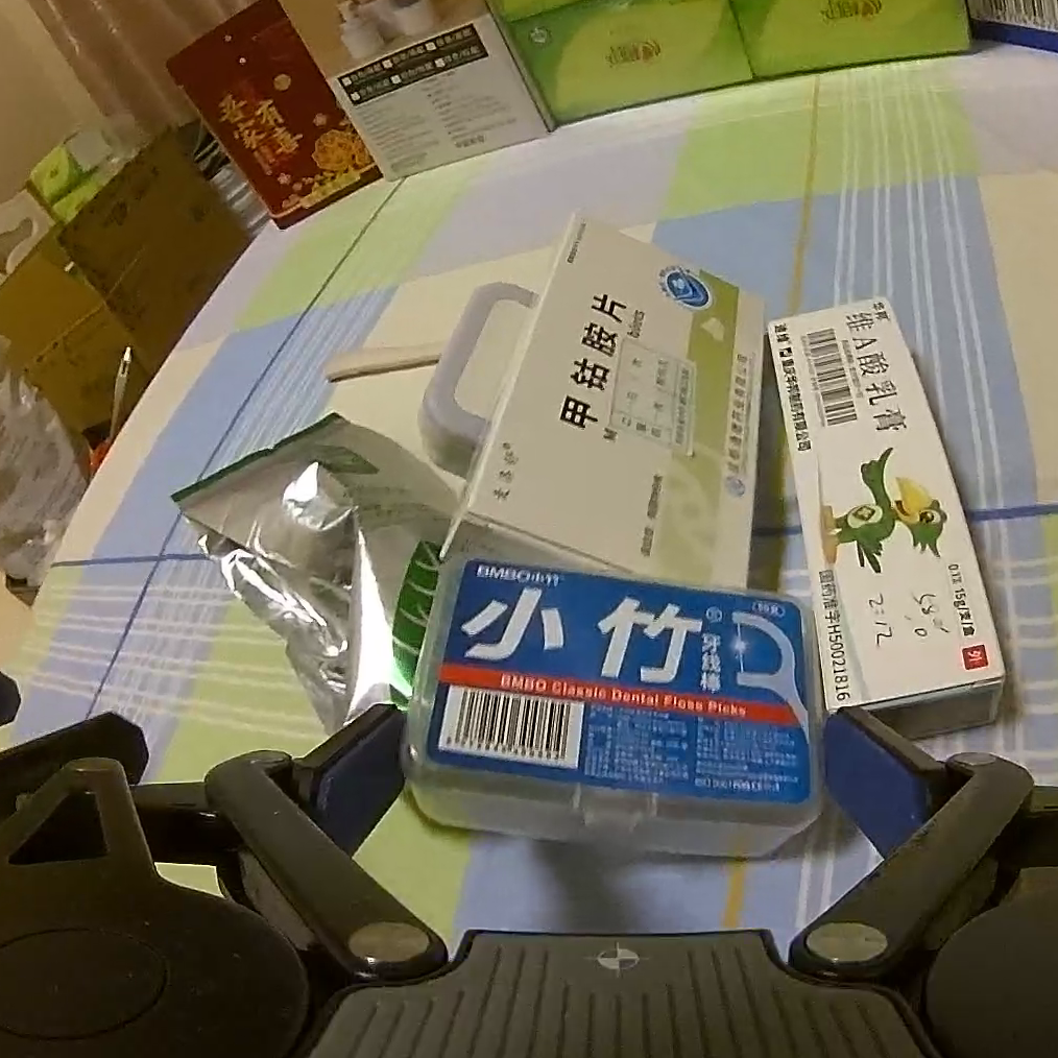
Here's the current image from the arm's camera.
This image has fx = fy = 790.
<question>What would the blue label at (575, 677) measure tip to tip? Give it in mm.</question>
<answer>I'd guess 64 mm.</answer>
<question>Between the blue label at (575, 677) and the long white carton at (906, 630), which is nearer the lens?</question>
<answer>Looks like the blue label.</answer>
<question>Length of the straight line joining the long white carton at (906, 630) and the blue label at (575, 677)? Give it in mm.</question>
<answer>74 mm</answer>
